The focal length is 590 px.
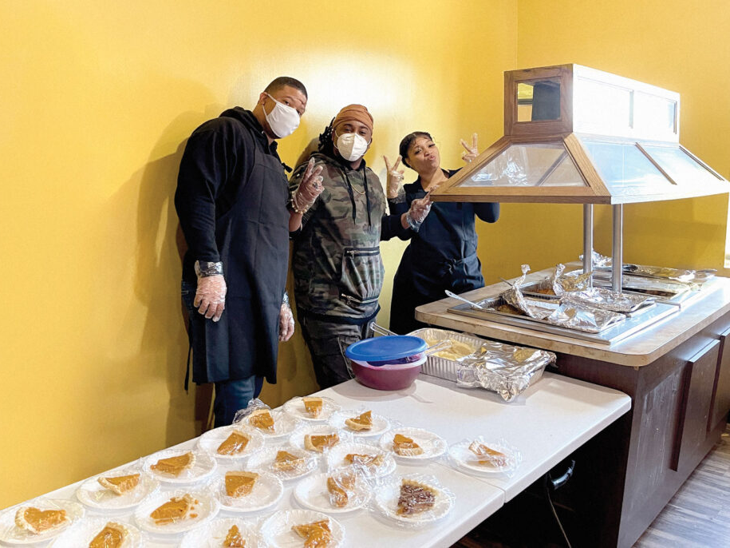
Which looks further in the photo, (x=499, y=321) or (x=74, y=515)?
(x=499, y=321)

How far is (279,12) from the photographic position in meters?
2.40

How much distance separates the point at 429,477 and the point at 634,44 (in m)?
2.99

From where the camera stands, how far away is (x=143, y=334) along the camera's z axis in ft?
6.95

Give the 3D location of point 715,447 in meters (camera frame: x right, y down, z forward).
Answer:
(1.77, 0.88, 2.94)

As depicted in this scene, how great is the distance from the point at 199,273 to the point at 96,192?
17.1 inches

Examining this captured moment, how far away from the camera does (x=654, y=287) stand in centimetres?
256

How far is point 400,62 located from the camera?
9.91 feet

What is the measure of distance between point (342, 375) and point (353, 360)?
2.11ft

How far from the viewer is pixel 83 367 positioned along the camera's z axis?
1.96 meters

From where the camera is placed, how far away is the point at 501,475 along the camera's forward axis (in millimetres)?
1293

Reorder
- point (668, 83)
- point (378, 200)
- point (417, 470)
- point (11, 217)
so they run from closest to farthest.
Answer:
point (417, 470) → point (11, 217) → point (378, 200) → point (668, 83)

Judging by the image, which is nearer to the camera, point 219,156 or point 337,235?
point 219,156

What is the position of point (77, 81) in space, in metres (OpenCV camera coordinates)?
(-0.89, -0.59, 1.85)

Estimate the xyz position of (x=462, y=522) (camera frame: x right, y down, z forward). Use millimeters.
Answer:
(189, 481, 1140)

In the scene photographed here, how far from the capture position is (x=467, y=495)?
4.02ft

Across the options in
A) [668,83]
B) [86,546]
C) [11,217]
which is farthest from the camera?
[668,83]

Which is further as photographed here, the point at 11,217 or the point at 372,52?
the point at 372,52

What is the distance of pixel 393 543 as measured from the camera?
108 cm

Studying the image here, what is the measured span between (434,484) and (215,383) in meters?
1.04

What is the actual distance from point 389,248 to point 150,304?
1.39m

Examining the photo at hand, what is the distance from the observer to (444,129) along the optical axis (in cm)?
339

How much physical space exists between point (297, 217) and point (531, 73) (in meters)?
1.00
